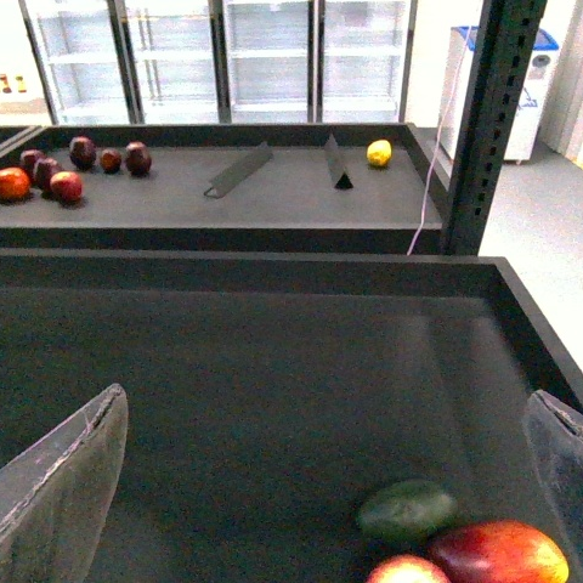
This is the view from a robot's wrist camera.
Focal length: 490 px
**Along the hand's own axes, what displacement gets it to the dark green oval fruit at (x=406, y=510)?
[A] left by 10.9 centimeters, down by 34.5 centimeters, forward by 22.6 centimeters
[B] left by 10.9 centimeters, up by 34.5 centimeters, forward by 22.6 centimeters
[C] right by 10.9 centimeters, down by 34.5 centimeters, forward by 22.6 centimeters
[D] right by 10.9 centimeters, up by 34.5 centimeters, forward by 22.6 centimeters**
[C] right by 10.9 centimeters, down by 34.5 centimeters, forward by 22.6 centimeters

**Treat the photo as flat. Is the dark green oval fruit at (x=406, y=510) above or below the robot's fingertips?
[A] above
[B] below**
[B] below

